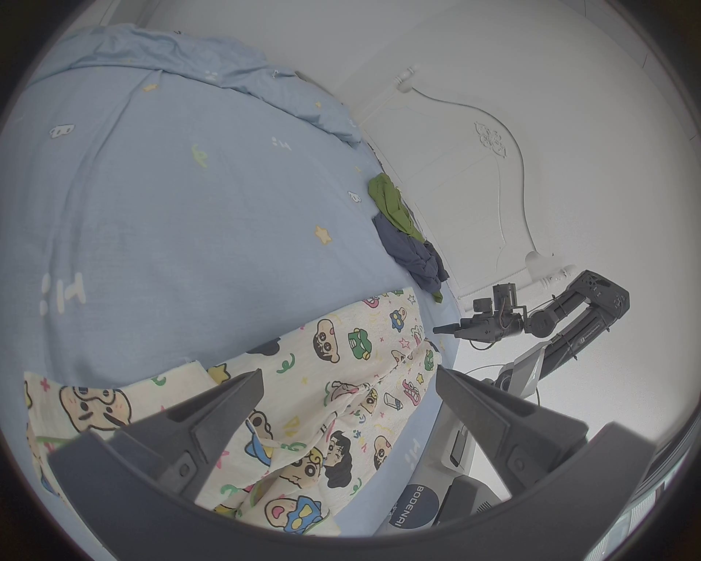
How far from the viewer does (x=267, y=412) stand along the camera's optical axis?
13.6 cm

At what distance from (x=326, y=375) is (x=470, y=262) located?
0.88m

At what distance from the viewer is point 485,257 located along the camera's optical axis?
763 mm

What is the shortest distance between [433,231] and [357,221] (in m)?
0.62

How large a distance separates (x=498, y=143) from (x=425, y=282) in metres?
0.81

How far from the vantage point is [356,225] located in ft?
1.39

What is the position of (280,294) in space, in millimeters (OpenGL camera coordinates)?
(-80, -16, -211)

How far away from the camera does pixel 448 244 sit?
0.86 m

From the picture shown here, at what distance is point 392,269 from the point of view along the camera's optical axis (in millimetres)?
462

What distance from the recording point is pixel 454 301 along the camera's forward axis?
2.683ft

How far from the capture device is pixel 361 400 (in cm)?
19.5

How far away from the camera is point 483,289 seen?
786 mm

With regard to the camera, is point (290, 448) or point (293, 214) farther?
point (293, 214)

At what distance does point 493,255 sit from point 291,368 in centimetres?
93.7

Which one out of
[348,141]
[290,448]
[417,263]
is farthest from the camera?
[348,141]

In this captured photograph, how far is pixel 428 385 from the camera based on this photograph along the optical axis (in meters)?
0.36

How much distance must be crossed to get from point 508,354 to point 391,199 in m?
0.93

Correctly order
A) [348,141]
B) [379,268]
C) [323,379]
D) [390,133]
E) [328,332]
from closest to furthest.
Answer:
[323,379] → [328,332] → [379,268] → [348,141] → [390,133]

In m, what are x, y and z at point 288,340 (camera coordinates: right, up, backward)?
(-0.062, -0.060, -0.180)

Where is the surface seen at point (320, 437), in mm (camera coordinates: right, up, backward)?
(-25, -129, -128)

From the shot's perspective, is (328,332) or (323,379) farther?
(328,332)

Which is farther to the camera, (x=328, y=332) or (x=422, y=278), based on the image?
(x=422, y=278)

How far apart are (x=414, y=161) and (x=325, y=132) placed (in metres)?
0.54
